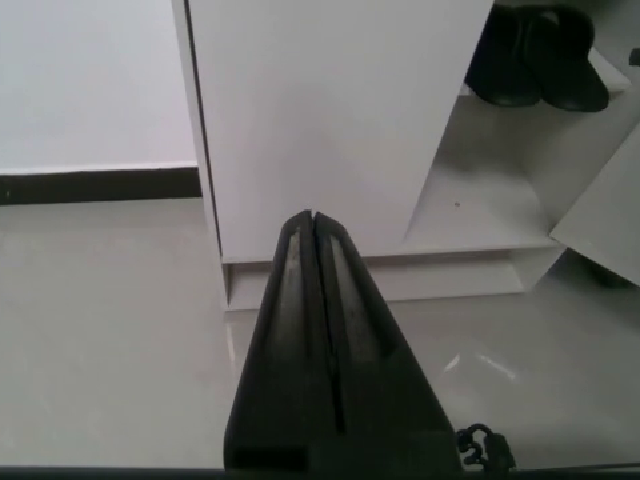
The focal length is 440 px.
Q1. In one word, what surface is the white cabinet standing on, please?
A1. Floor

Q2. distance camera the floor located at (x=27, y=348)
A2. Approximately 50.9 cm

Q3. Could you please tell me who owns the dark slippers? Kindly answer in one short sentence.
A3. I'm sorry, but I can't tell who owns them from the photo.

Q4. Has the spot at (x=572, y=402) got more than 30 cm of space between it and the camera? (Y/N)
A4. Y

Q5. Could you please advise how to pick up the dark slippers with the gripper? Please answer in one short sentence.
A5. Open the jaws, close them gently on the edge of one slipper, and lift it out without hitting the shelf.

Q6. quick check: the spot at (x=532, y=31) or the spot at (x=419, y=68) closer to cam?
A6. The spot at (x=419, y=68)

